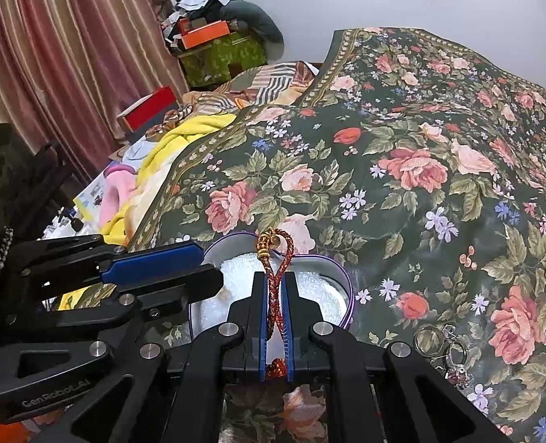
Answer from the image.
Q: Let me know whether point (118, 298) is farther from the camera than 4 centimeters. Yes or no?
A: yes
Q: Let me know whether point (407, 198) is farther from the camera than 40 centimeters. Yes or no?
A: no
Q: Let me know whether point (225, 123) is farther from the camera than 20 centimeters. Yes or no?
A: yes
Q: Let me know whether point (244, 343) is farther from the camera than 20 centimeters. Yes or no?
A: no
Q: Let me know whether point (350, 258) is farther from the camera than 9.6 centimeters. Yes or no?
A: yes
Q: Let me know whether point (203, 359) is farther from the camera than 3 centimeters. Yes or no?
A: yes
